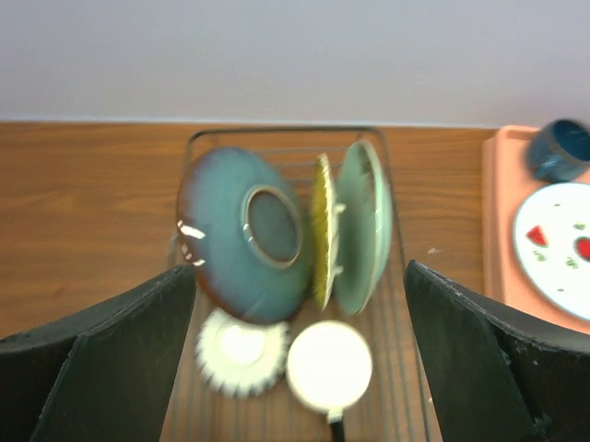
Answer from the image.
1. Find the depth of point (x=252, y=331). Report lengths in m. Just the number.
0.396
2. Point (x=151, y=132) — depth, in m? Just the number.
0.607
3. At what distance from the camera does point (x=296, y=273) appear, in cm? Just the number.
41.0
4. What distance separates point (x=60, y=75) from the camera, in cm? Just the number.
53.1
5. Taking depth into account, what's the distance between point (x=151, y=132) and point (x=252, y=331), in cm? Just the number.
39.8
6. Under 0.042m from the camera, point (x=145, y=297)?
Nope.
